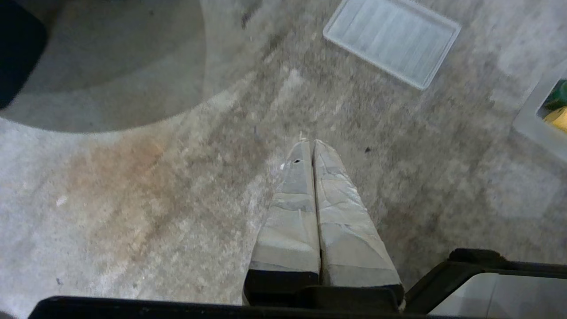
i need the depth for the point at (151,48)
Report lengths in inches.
Estimated at 26.9 in.
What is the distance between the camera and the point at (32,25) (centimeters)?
Maybe 65.3 cm.
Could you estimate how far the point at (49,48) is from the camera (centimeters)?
Depth: 69.5 cm.
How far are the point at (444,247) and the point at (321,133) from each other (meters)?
Close to 0.348 m.
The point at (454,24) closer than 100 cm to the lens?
Yes
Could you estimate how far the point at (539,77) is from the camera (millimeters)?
636 mm or so.
